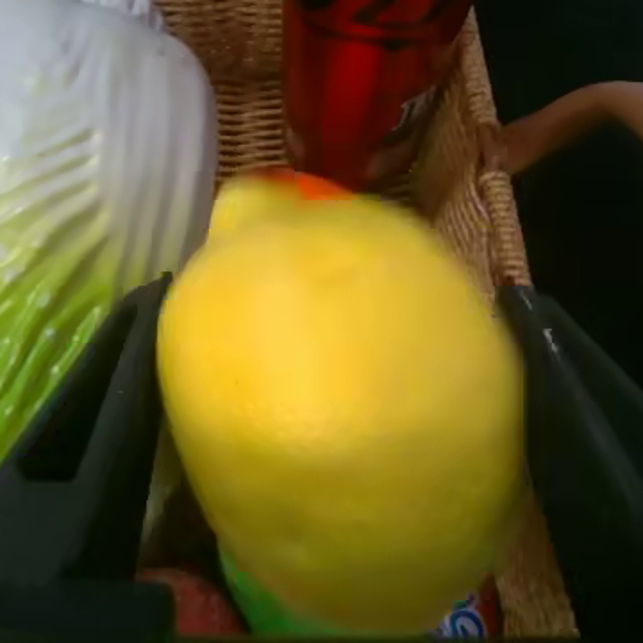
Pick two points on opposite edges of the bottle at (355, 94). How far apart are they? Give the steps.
Actual span ~ 5.5 cm
Opposite edges: (284, 94), (438, 94)
Span in pixels = 438 - 284 = 154 px
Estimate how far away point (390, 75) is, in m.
0.185
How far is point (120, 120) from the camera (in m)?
0.141
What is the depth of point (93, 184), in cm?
13.6
